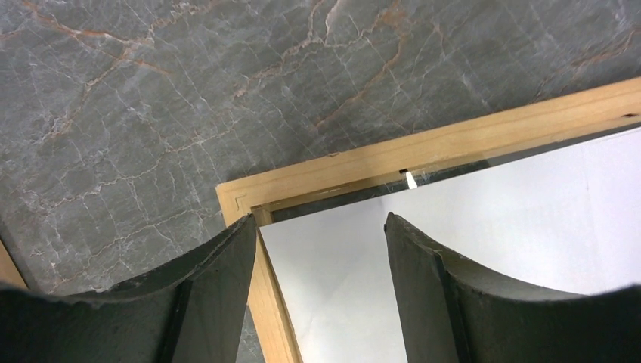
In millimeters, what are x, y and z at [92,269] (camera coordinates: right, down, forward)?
(-139, 51, 193)

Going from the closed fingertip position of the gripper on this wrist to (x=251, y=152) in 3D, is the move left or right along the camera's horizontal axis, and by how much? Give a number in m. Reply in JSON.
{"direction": "left", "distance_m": 0.038}

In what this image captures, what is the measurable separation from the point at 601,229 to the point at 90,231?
0.28 meters

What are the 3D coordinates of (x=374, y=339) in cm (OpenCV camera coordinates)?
(2.7, 8.7, 18.3)

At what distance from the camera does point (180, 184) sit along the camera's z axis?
0.600 ft

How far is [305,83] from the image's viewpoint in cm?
17.2

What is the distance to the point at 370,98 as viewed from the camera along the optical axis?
0.17 m

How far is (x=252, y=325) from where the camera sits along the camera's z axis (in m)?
0.19

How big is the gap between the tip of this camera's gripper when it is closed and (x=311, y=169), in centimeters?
2.8

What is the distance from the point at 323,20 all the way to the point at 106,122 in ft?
0.43

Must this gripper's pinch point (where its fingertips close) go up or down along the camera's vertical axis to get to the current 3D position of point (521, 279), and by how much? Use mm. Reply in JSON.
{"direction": "down", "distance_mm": 33}

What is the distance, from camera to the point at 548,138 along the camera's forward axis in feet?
0.51

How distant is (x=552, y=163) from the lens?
0.545 feet

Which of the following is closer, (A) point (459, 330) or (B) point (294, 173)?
(A) point (459, 330)

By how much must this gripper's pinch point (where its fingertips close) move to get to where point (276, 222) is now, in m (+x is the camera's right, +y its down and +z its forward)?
(-0.025, 0.004, 0.031)

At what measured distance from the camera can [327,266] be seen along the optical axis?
0.590 feet

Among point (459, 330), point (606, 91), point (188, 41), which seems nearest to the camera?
point (459, 330)

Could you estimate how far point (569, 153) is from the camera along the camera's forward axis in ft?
0.54

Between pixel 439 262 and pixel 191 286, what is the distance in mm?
64

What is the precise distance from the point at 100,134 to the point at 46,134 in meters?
0.03

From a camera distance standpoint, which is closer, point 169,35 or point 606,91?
point 606,91

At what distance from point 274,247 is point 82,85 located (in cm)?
14.0

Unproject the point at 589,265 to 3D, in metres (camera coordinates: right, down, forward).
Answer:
(0.138, 0.043, 0.170)

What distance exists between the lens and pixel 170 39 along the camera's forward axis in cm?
17.5

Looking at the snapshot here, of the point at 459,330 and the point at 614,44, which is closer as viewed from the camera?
the point at 459,330

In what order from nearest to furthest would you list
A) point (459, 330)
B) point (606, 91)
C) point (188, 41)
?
point (459, 330) → point (606, 91) → point (188, 41)

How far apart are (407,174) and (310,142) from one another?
0.174 feet
